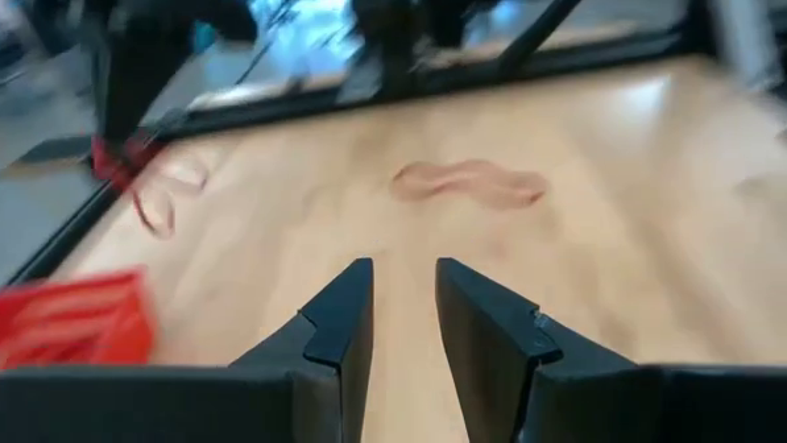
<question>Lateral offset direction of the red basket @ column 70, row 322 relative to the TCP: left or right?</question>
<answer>Left, that's it.</answer>
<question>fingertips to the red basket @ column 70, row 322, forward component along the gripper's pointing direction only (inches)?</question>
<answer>7 in along the approach axis.</answer>
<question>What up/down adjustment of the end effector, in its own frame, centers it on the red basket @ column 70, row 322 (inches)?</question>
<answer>Move 6 in down.</answer>
